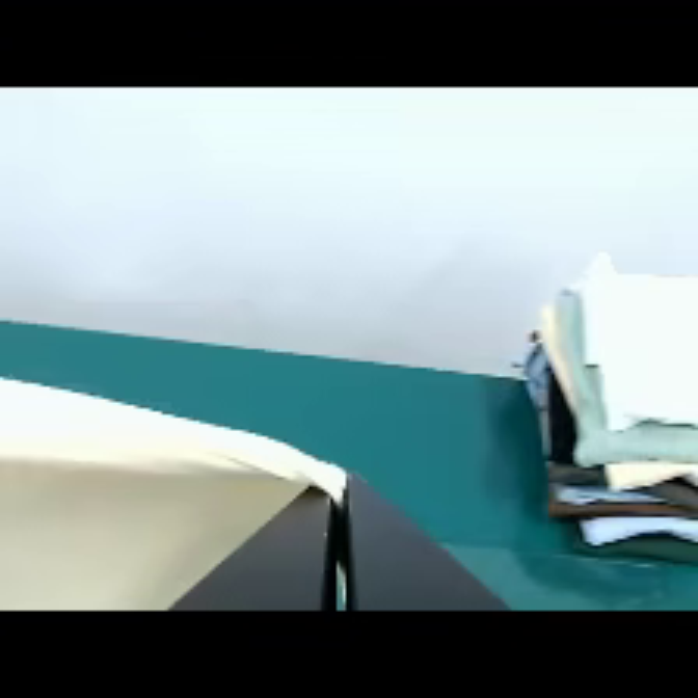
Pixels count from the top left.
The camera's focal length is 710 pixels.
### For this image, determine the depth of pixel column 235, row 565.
11.9 centimeters

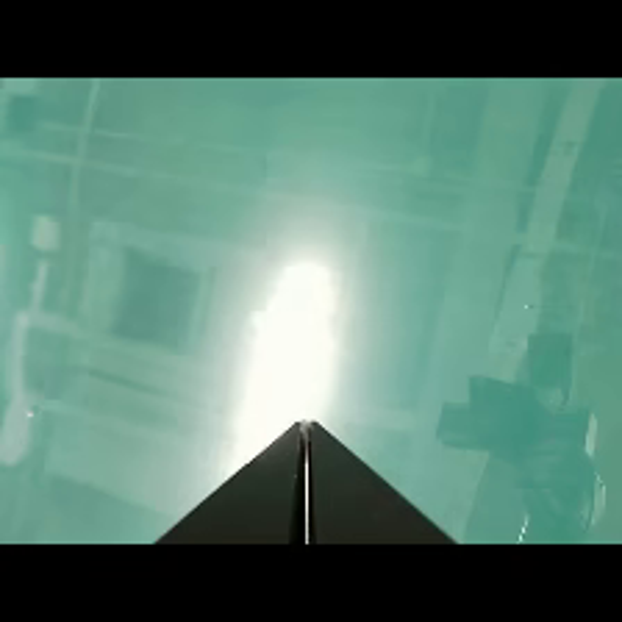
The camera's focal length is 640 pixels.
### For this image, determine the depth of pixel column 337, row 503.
11.8 centimeters

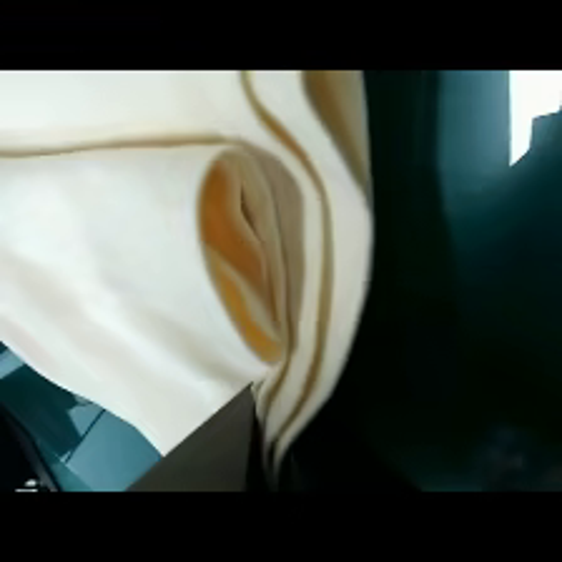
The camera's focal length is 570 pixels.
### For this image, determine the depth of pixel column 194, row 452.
11.9 centimeters

